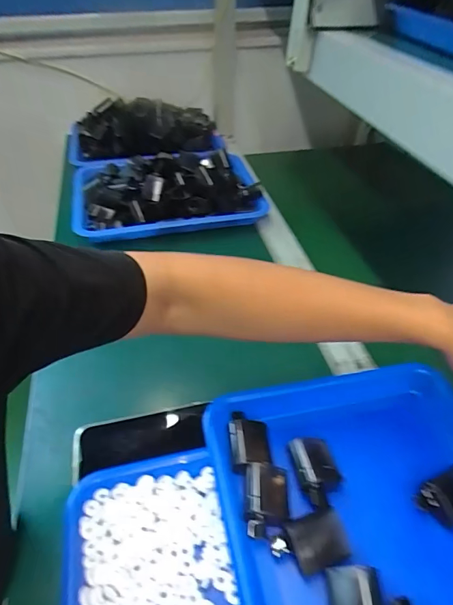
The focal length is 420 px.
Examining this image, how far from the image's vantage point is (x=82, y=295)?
288mm

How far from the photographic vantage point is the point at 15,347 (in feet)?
0.946

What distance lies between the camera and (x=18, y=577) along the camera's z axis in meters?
0.364

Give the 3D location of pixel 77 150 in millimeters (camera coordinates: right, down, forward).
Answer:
(-329, -335, 917)

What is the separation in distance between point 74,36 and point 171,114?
9.85 inches

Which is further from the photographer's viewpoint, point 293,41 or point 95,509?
point 293,41

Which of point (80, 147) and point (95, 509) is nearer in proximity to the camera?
point (95, 509)

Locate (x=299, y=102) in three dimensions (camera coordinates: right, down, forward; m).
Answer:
(0.194, -0.527, 1.098)

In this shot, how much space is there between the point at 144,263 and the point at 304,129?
1043mm

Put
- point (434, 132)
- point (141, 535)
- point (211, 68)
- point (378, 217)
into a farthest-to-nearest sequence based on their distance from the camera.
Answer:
1. point (211, 68)
2. point (378, 217)
3. point (434, 132)
4. point (141, 535)

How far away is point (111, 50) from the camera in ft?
3.018

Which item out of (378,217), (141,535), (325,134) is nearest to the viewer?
(141,535)

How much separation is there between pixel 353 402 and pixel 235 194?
462 millimetres

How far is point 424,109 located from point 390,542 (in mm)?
413

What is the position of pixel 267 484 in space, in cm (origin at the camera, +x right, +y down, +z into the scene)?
(3.6, 15.9, 36.4)

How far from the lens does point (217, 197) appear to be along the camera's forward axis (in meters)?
0.742

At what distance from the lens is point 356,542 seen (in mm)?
336

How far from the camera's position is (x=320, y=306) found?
329 mm

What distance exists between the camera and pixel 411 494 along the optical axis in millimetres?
350

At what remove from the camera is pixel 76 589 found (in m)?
0.313

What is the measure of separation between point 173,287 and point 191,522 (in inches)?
8.03

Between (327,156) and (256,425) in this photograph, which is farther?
(327,156)

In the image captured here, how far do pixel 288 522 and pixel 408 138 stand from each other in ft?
1.355
